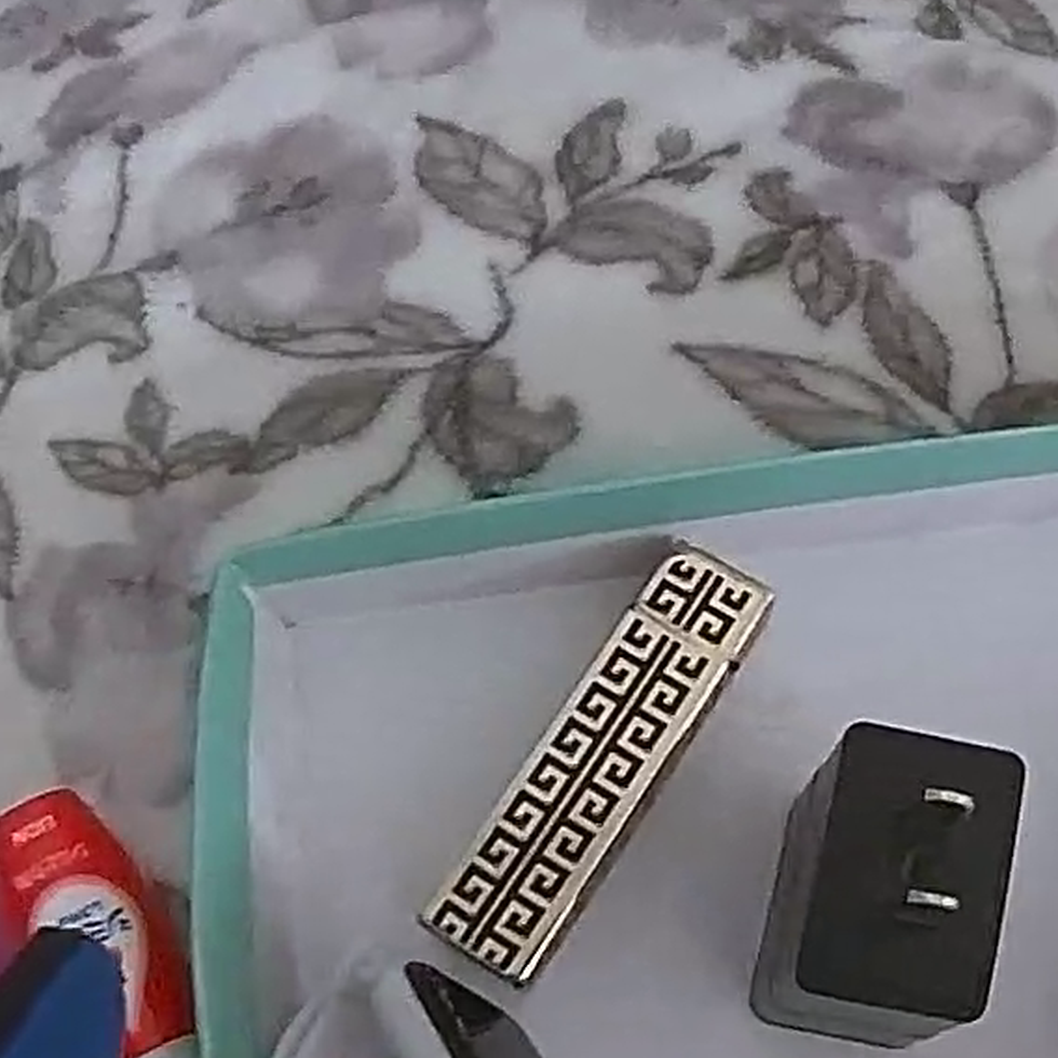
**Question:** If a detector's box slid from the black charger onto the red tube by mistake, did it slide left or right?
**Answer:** left

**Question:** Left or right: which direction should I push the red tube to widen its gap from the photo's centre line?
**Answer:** left

